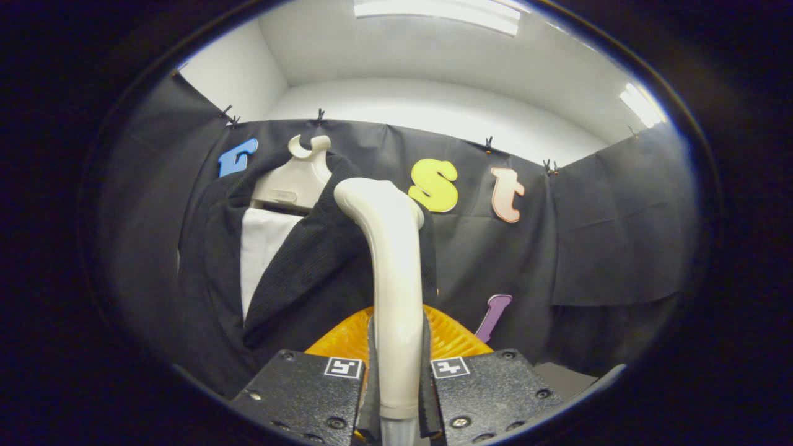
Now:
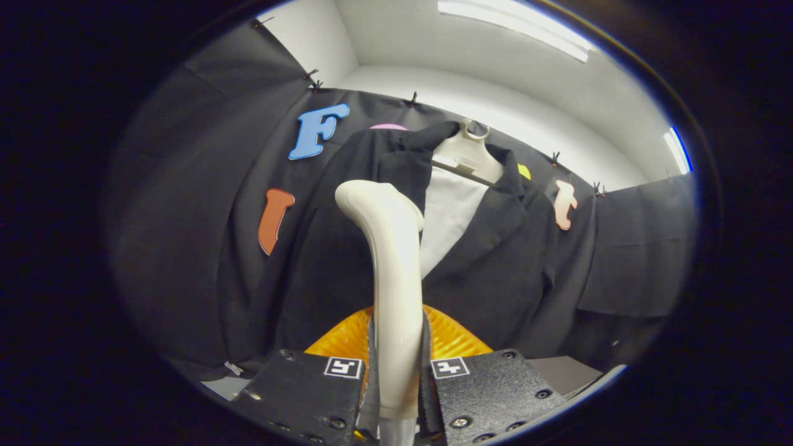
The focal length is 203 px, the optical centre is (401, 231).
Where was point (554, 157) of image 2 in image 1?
[487, 143]
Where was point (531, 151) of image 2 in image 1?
[456, 143]
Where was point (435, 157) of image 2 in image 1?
[255, 196]
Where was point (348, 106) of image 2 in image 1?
[257, 139]
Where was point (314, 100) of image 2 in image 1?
[232, 137]
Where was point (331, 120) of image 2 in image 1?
[243, 157]
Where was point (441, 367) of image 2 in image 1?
on the gripper
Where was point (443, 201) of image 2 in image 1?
[253, 249]
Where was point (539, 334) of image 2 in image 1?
[514, 339]
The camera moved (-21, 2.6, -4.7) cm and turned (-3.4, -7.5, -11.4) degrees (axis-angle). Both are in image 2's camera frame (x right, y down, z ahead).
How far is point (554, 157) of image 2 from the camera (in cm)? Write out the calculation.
Match in image 1: (487, 143)
Lens distortion: too large to triangulate
Depth ≈ 79.0 cm
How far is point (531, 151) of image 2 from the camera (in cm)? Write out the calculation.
Match in image 1: (456, 143)
Lens distortion: too large to triangulate
Depth ≈ 78.1 cm
